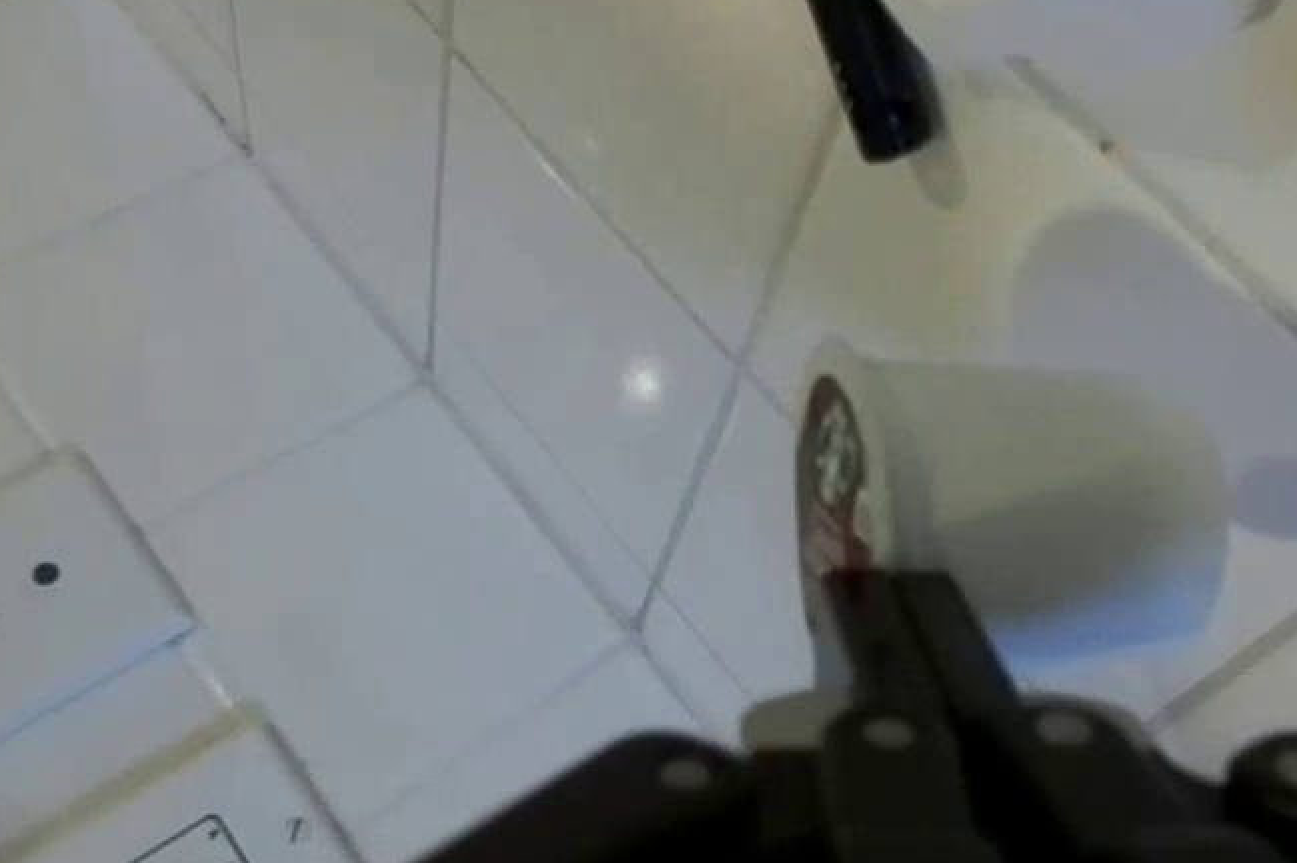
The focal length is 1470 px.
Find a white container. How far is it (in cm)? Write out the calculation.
Position in the image: (1016, 478)
Opposite edges: (798, 489), (1226, 544)
Span in pixels = sqrt((1226 - 798)^2 + (544 - 489)^2) = 432 px
Real span ≈ 5.3 cm
Distance = focal length * real span / span in pixels = 1470 * 5.3 / 432 = 18.0 cm
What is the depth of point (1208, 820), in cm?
11.3
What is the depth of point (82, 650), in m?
0.411
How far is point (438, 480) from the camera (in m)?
0.456
